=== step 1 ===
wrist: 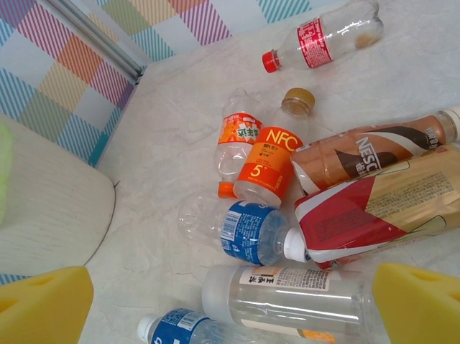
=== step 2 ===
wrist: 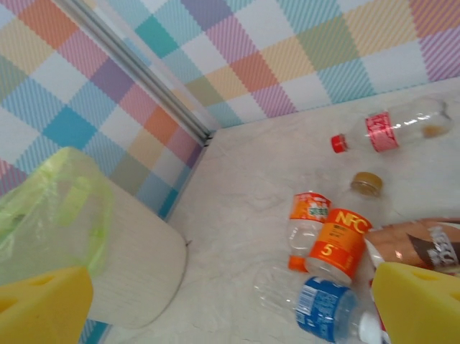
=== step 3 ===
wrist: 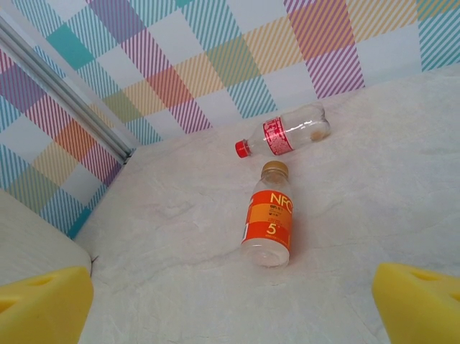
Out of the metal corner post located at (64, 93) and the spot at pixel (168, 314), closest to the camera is the spot at pixel (168, 314).
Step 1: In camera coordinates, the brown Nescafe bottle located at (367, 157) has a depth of 10.2 in.
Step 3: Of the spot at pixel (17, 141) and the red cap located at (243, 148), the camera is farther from the spot at pixel (17, 141).
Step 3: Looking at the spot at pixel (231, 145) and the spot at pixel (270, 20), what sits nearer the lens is the spot at pixel (270, 20).
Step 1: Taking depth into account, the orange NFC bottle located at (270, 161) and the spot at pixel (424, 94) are 7.3 in apart.
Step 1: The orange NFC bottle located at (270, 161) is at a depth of 12.3 in.
